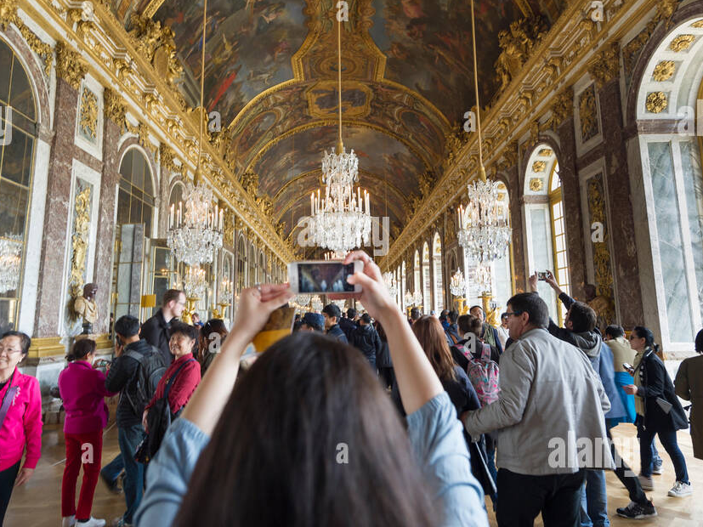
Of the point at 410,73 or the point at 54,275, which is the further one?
the point at 410,73

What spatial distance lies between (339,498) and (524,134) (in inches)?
480

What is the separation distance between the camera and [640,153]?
22.6ft

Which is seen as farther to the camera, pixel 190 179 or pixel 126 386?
pixel 190 179

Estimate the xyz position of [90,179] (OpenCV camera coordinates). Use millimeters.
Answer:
(-4834, -1539, 8239)

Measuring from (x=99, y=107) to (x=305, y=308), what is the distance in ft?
42.0

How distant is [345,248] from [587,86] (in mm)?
5592

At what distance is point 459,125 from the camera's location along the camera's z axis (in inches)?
633

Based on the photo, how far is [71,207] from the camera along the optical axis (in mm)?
7600

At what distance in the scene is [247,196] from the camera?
2188 centimetres

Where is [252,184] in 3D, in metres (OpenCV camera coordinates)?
(-5.01, -3.92, 22.51)

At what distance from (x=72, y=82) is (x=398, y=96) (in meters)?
13.2

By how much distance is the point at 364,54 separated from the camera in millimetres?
16425

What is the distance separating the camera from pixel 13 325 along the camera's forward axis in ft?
20.2

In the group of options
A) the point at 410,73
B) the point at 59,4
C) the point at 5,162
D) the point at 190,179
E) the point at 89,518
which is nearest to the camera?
the point at 89,518

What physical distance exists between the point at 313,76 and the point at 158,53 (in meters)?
7.85

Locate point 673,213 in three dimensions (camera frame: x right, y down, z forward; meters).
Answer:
(4.78, -0.73, 6.76)

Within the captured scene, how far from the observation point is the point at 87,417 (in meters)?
3.43

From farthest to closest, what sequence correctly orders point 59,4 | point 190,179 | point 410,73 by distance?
point 410,73 > point 190,179 > point 59,4

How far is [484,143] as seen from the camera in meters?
14.1

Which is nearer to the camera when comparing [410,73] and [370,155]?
[410,73]

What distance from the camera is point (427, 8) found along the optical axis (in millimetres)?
13099

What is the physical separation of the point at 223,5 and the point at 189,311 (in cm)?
871
